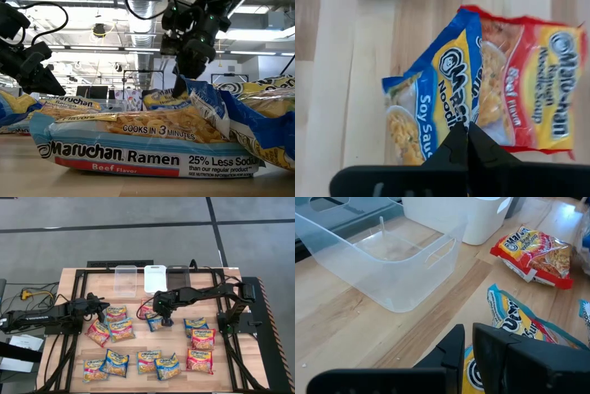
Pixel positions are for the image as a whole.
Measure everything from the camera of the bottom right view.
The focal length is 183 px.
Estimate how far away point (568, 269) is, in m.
0.258
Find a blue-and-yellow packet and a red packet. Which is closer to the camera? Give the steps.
Blue-and-yellow packet: at (522, 327), depth ≈ 14.3 cm
Red packet: at (536, 255), depth ≈ 26.8 cm
Depths: 14.3 < 26.8
Closer to the camera: blue-and-yellow packet
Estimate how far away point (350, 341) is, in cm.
18.8
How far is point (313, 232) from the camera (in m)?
0.199
